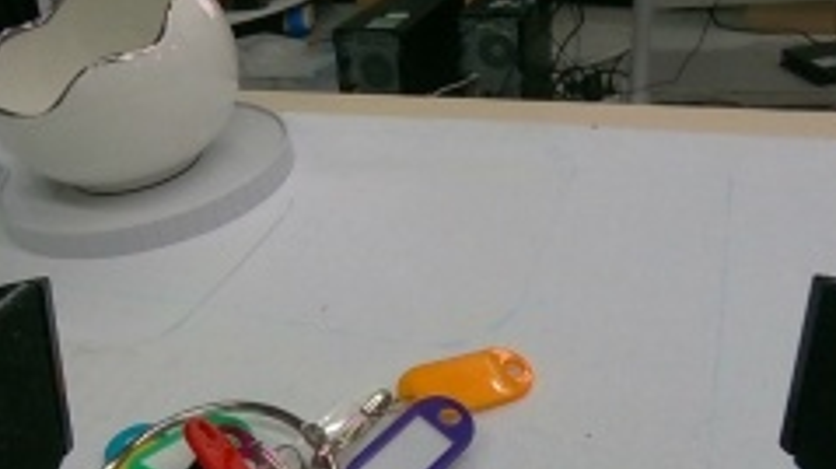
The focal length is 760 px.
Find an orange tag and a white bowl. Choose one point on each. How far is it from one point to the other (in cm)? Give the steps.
Orange tag: at (484, 376), depth ≈ 25.7 cm
White bowl: at (110, 89), depth ≈ 34.4 cm
Offset in the image plane ≈ 19.3 cm
Depth offset = 34.4 − 25.7 = 8.7 cm
Total distance = √(offset in the image plane² + depth offset²) = √(19.3² + 8.7²) = 21.2 cm
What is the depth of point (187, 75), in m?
0.362
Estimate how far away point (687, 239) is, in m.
0.316
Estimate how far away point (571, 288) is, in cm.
29.9
